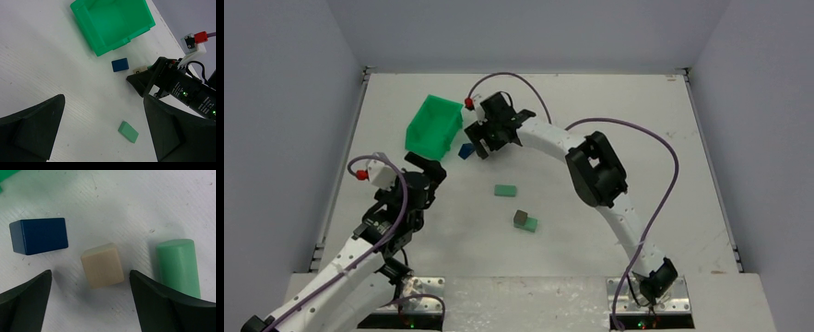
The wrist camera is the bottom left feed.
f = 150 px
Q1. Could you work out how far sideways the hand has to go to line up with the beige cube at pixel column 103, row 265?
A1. 0.9 cm right

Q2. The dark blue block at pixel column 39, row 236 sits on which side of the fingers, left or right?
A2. Left

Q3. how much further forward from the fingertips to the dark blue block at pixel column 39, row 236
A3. Around 1.5 cm

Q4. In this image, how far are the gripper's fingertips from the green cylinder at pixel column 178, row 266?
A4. Around 7.4 cm

